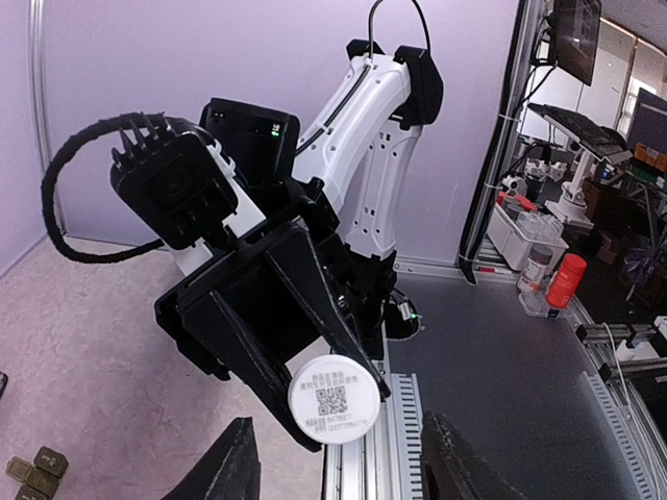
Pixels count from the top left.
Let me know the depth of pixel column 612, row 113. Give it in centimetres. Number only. 311
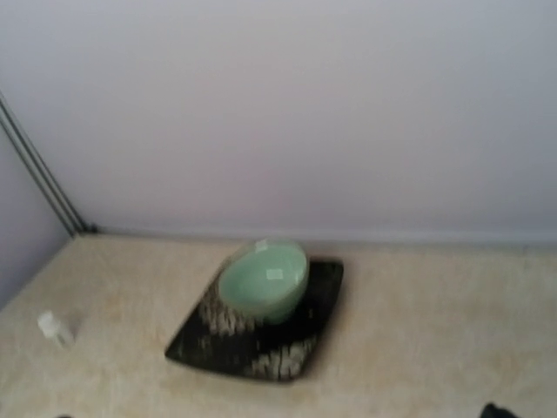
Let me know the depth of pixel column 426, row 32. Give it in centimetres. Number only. 44
